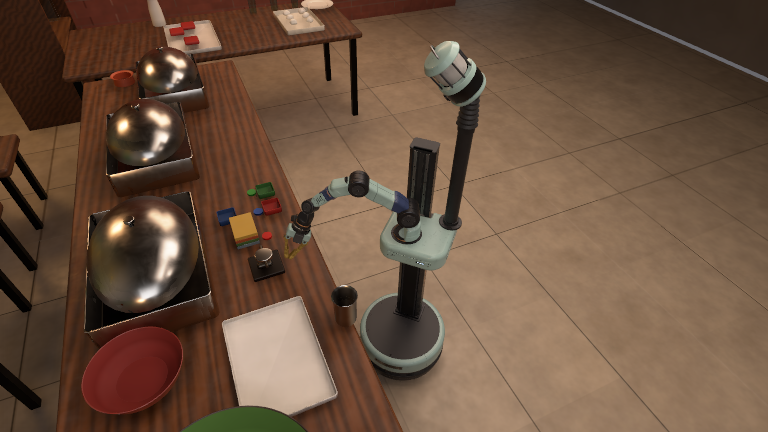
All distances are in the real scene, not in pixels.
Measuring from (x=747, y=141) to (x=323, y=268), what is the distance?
4.09m

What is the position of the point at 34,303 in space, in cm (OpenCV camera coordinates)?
(-197.0, 49.3, 251.5)

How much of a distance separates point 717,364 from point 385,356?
1748 millimetres

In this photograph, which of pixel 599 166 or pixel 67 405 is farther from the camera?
pixel 599 166

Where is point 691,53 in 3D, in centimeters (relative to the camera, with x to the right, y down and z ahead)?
(358.8, -189.6, 520.5)

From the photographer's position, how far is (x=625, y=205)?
322.4cm

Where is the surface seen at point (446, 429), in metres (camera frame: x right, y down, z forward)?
(0.288, 0.985, 2.058)

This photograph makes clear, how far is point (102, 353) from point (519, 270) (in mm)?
2198

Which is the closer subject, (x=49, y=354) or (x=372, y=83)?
(x=49, y=354)

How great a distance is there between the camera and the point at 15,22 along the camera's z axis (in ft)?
10.74

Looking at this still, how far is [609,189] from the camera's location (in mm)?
3353

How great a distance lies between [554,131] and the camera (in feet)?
12.87

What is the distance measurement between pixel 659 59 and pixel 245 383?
5.61 metres

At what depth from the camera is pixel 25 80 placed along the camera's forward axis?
3.53 metres

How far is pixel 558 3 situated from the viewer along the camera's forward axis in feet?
20.97

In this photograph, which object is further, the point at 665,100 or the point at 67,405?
the point at 665,100

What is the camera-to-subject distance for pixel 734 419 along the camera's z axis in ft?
6.95

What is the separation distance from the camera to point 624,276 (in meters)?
2.74

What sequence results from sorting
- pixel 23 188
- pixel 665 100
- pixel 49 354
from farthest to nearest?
pixel 665 100 > pixel 23 188 > pixel 49 354

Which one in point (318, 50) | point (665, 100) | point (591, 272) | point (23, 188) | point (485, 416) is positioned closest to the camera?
point (485, 416)

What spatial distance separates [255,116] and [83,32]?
6.475 ft

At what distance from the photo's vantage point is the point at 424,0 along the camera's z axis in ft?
19.69

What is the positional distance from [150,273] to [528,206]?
252.3 cm
